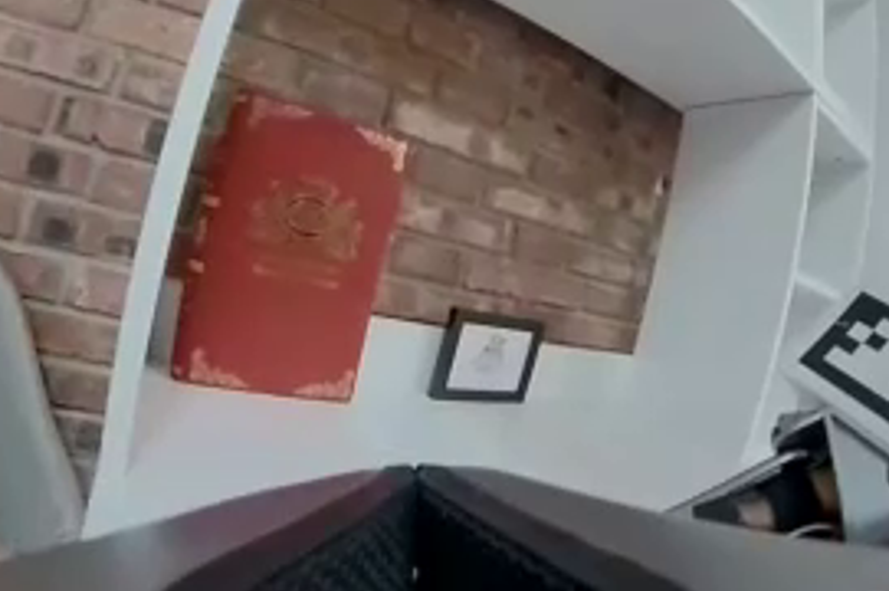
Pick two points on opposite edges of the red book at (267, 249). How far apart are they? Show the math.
True span ≈ 17.9 cm
Edge pixels: (193, 231), (378, 277)
Apparent span = √((378 − 193)² + (277 − 231)²) = 191 px
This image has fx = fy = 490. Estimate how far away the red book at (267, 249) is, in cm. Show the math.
Depth = focal length × true span / apparent span = 490 × 17.9 / 191 = 45.9 cm
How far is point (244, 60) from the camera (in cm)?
54.4
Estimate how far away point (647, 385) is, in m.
0.730
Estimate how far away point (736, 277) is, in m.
0.639
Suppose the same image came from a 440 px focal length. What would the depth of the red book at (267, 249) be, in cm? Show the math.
Depth = focal length × true span / apparent span = 440 × 17.9 / 191 = 41.2 cm
